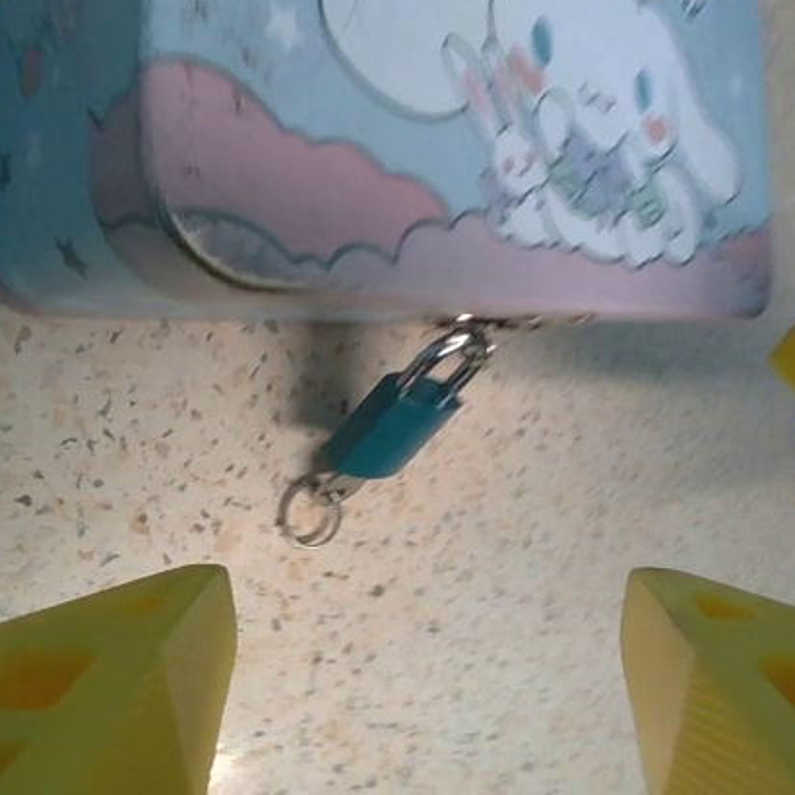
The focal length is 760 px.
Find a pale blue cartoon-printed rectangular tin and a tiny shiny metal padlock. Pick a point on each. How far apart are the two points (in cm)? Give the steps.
Pale blue cartoon-printed rectangular tin: at (282, 88), depth ≈ 9.1 cm
Tiny shiny metal padlock: at (410, 406), depth ≈ 16.1 cm
Difference across the image ≈ 4.8 cm
Depth difference = 16.1 − 9.1 = 7.0 cm
Total distance = √(difference across the image² + depth difference²) = √(4.8² + 7.0²) = 8.5 cm
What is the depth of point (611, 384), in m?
0.279
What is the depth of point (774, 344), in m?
0.395
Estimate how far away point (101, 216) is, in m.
0.089
